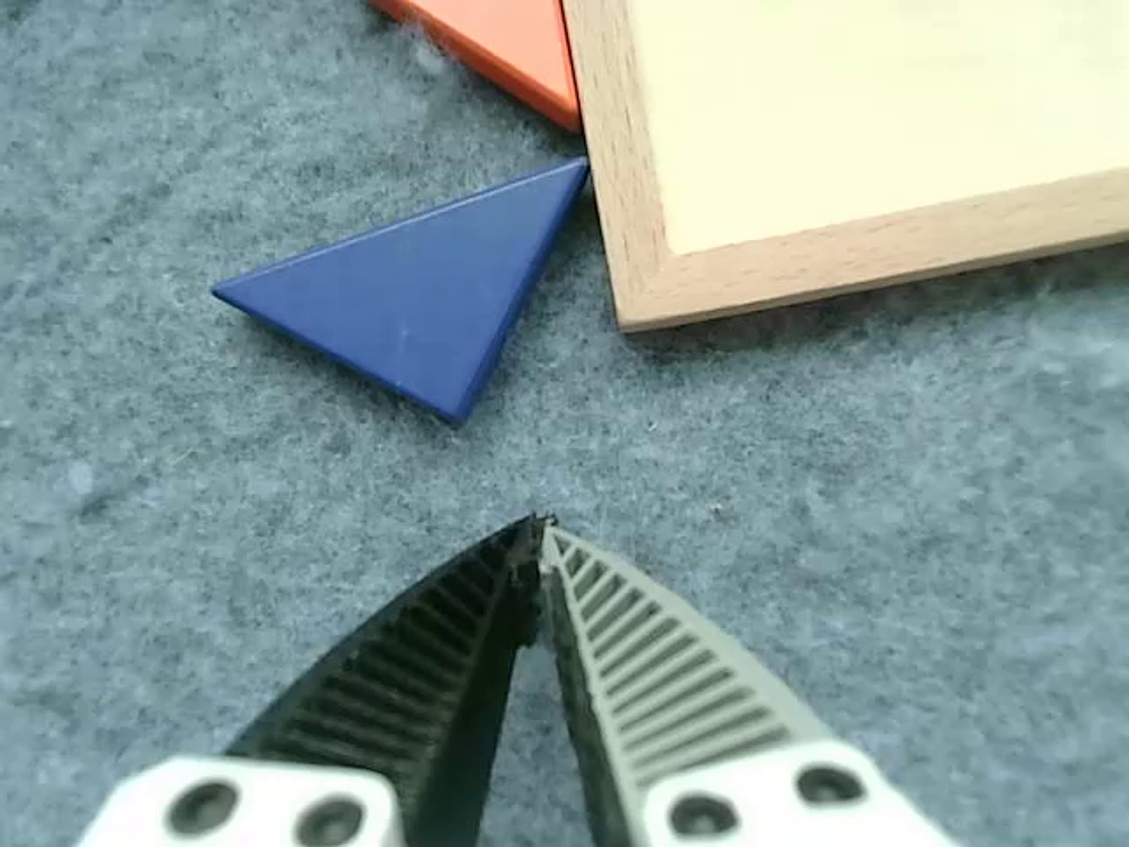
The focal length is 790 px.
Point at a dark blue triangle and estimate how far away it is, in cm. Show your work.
Location: (413, 300)
Opposite edges: (399, 222), (466, 416)
Size in pixels = √((466 - 399)² + (416 - 222)²) = 205 px
Physical size ≈ 3.3 cm
Depth = focal length × physical size / size in pixels = 790 × 3.3 / 205 = 12.7 cm
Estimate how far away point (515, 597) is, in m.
0.116
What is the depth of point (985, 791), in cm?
12.5
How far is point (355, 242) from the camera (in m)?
0.129
